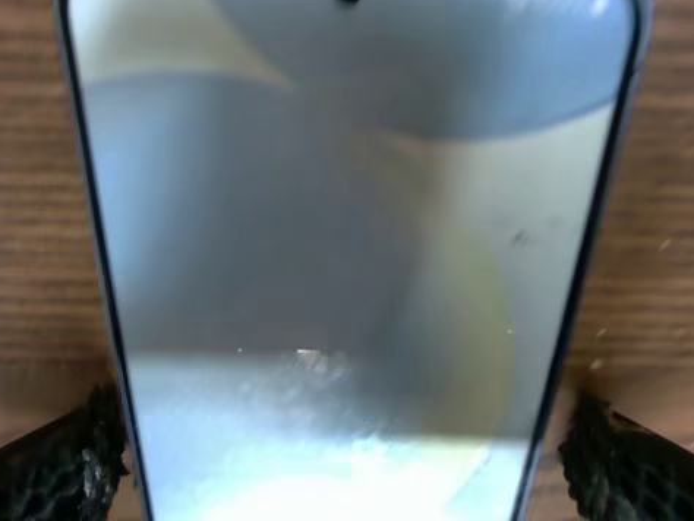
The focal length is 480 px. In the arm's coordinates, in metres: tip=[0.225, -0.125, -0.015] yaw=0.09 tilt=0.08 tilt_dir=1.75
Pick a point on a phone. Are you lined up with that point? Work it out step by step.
Phone: at (349, 145)
Going straight down, the gripper lands at: (347, 426)
Error right in the image ≈ 0.000 m
Error up in the image ≈ 0.056 m
Image right, in the arm's axes = (cos(yaw), sin(yaw)) = (cos(0.09), sin(0.09)) = (0.996, 0.090)
Image up, in the arm's axes = (-sin(yaw), cos(yaw)) = (-0.090, 0.996)
Move = error right × image right + error up × image up = 0.000 × (0.996, 0.090) + 0.056 × (-0.090, 0.996) = (-0.005, 0.056) m
Target = tip + move = (0.225, -0.125) + (-0.005, 0.056) = (0.220, -0.069) m
Length of the move = √((-0.005)² + 0.056²) = 0.056 m
Lined up (within 0.02 m)? 0.056 ≥ 0.02, so no
